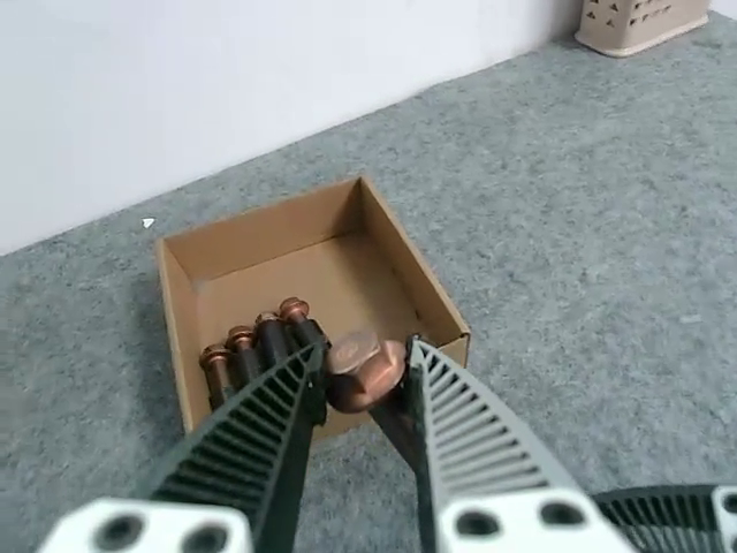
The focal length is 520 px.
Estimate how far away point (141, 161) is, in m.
0.434
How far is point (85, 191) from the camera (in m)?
0.428
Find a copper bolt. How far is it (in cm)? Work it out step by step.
Pixel: (366, 371)
Edges: (366, 330), (366, 410)
Apparent span = 410 - 330 = 80 px
True span: about 2.0 cm
Distance from the camera = focal length * true span / apparent span = 520 * 2.0 / 80 = 13.0 cm
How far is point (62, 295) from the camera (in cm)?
39.3
